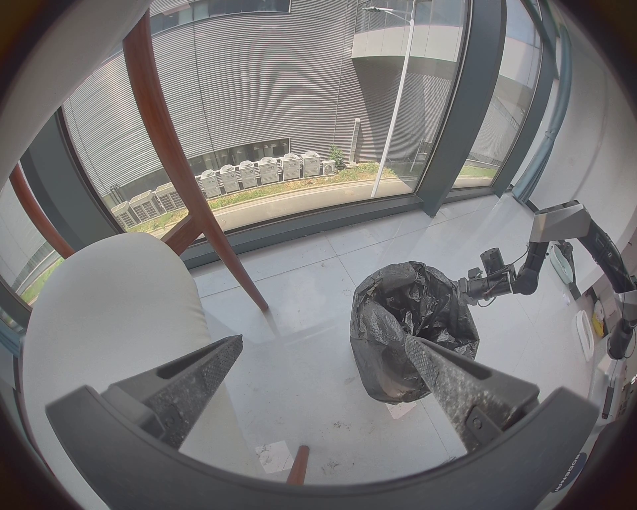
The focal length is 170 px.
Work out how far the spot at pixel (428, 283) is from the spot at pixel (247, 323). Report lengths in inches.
19.7 in
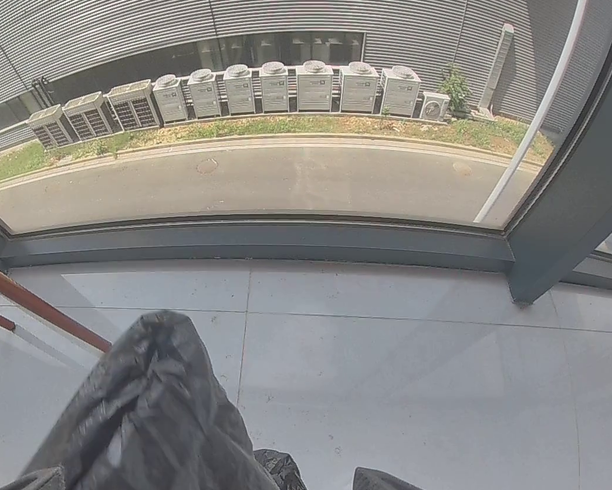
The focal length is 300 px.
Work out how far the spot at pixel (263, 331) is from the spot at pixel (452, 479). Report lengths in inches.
19.0 in
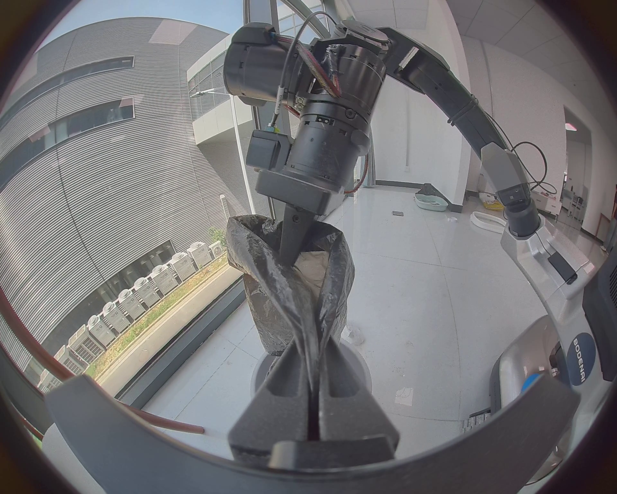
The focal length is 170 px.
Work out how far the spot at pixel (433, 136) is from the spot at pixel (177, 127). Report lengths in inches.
126.0 in
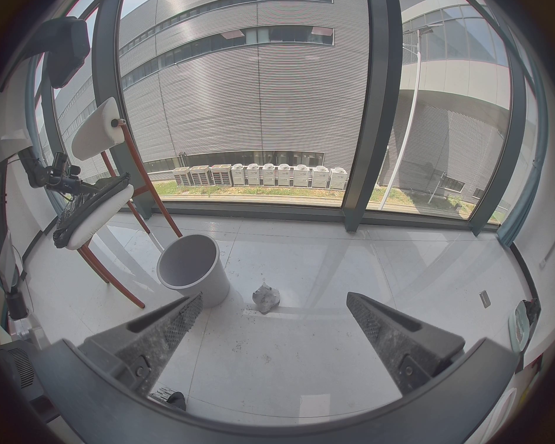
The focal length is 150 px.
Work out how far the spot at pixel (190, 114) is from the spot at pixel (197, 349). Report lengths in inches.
43.3 in
